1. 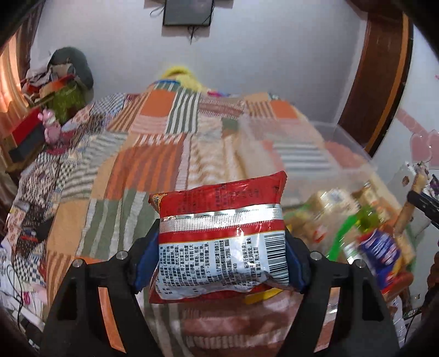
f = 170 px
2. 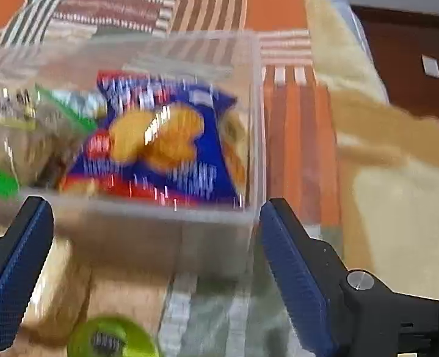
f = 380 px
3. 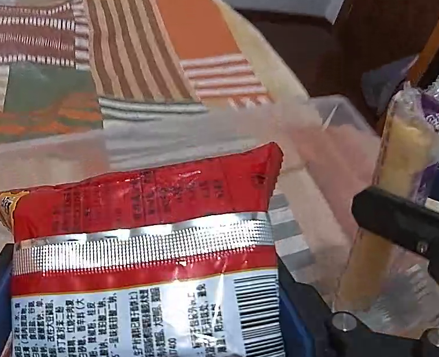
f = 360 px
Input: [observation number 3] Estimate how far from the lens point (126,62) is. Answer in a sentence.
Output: The depth is 0.449 m.
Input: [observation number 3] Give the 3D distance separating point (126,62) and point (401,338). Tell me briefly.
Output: Somewhere around 0.454 m.
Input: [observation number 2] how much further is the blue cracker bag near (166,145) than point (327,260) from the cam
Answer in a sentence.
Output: The blue cracker bag near (166,145) sits 0.078 m further back.
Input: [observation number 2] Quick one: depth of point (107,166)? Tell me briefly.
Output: 0.168 m from the camera.
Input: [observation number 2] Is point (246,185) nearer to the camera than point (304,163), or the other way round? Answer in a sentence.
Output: The nearer one is point (246,185).
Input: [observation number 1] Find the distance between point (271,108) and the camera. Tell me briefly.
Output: Somewhere near 0.665 m.
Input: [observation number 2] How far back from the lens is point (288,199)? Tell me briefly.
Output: Close to 0.238 m.
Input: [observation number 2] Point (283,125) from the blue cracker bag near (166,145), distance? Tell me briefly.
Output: ~0.137 m
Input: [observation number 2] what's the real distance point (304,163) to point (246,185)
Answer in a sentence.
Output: I'd say 0.088 m.
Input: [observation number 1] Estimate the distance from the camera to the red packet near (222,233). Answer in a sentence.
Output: I'd estimate 0.083 m.
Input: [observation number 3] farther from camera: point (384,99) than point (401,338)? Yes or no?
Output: Yes.
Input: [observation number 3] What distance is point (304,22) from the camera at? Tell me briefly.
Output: 2.079 m.
